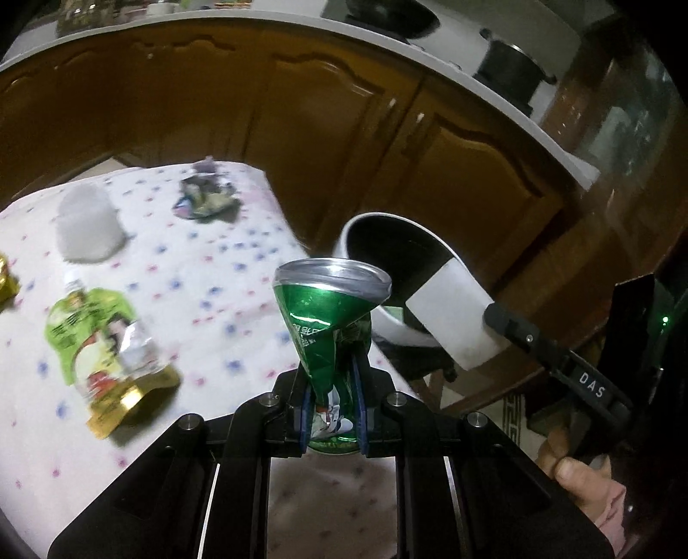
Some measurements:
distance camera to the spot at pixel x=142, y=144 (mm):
830
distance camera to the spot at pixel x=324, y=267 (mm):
90
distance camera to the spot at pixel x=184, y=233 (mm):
249
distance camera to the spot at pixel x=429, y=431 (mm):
62
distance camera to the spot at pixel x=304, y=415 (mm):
74
